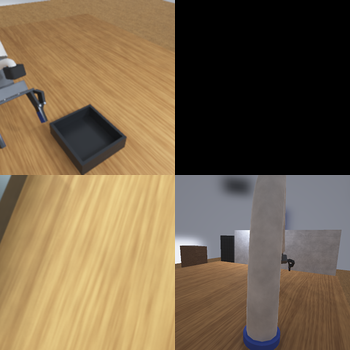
Camera distance of the surface at <70, 229>? (in inches)
8.2
Let me know whether the surface at <104, 267> is farther from the camera than 4 in.
yep
The surface at <164, 300> — depth? (in inches)
8.0
How much distance separates the camera from the surface at <168, 331>? (in inches)
7.7
